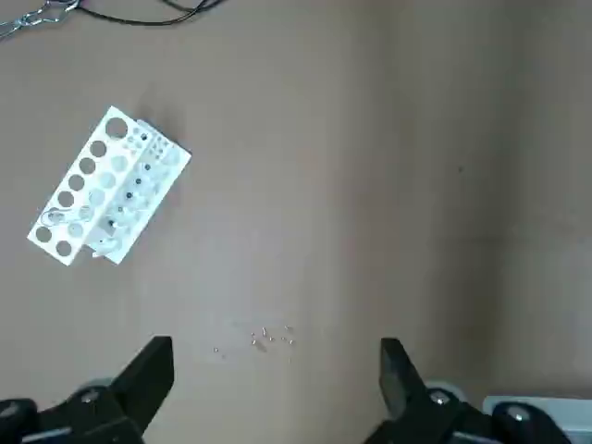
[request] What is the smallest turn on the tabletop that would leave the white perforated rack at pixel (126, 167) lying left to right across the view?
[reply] 55 degrees.
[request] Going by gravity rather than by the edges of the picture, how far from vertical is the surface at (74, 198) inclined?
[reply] 85 degrees.
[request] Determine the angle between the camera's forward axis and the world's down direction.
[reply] 6 degrees.
